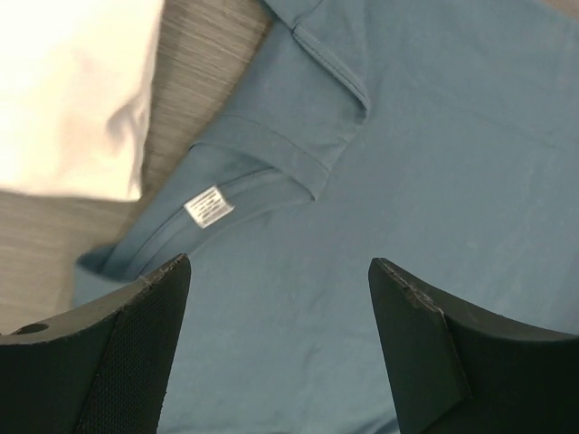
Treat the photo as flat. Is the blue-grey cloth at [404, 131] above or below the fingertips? above
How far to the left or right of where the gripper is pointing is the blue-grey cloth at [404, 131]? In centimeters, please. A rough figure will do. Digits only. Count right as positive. +11
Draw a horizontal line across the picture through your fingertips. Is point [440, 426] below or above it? below
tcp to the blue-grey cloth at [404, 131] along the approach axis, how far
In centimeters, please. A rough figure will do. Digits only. 18
